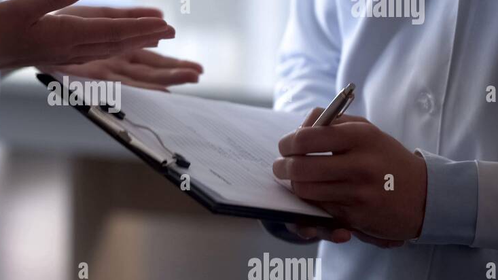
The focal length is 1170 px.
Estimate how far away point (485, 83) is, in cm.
98.9
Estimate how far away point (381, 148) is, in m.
0.95
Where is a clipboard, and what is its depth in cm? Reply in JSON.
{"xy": [181, 166], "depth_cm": 92.7}
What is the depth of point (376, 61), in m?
1.09
